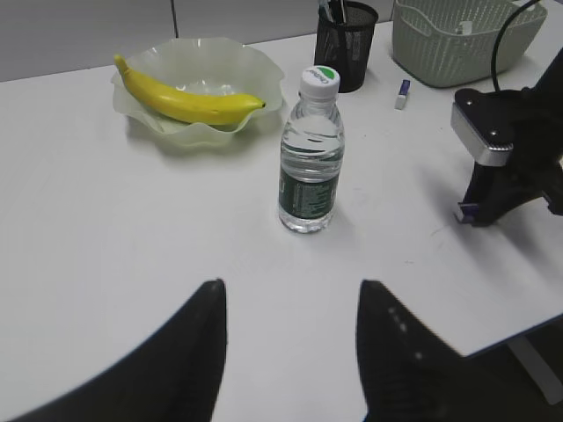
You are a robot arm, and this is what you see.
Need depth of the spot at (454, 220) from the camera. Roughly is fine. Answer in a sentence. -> The depth of the spot at (454, 220) is 19 inches.
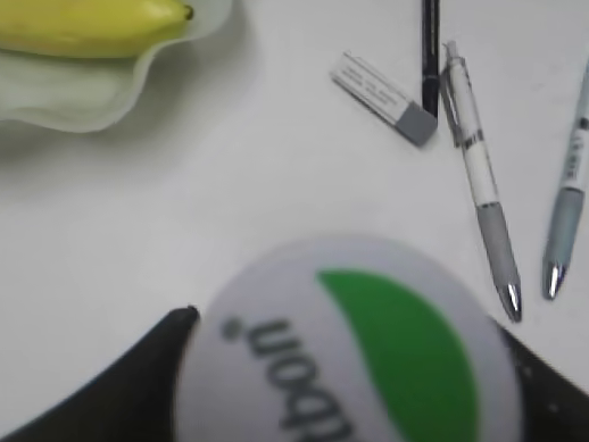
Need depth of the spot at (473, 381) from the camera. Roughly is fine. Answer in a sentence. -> The depth of the spot at (473, 381) is 4 inches.
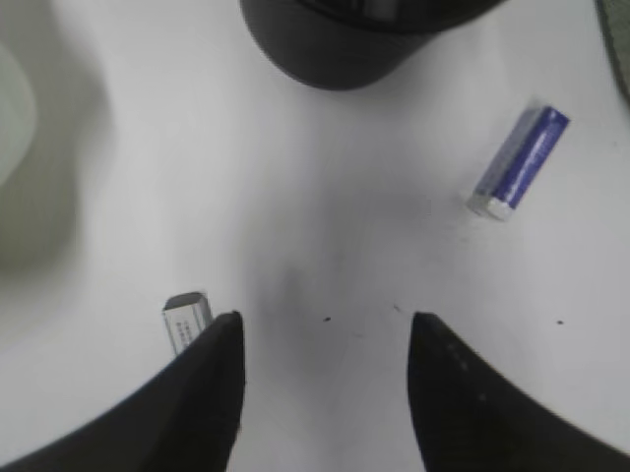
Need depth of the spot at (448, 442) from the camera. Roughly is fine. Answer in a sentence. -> The depth of the spot at (448, 442) is 4 inches.
